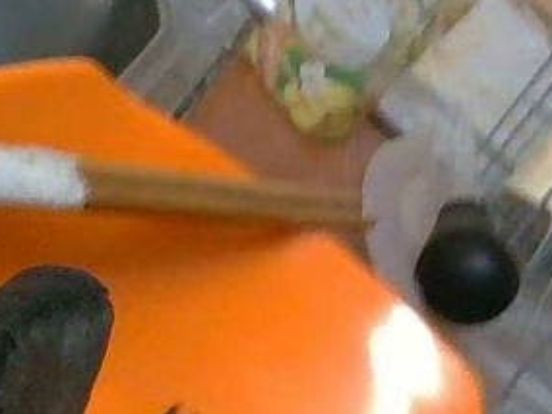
- pixel (322, 64) depth beyond pixel (215, 254): 20.7 centimetres
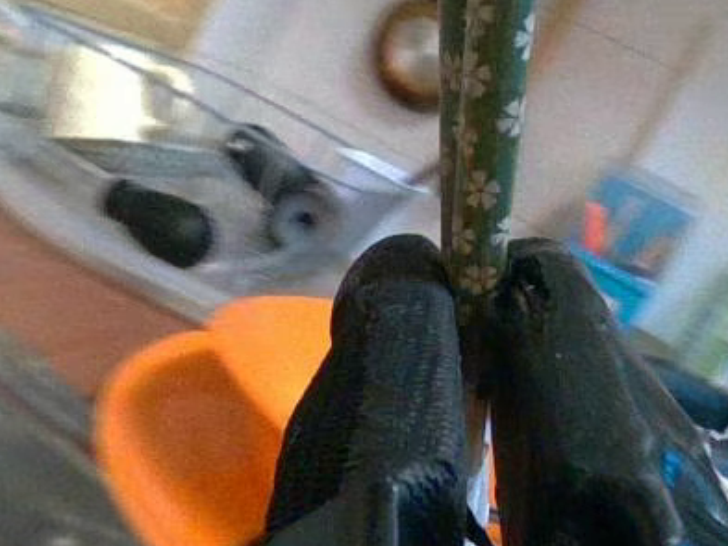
- pixel (128, 167) depth beyond the sticks at (495, 4): 51.6 centimetres
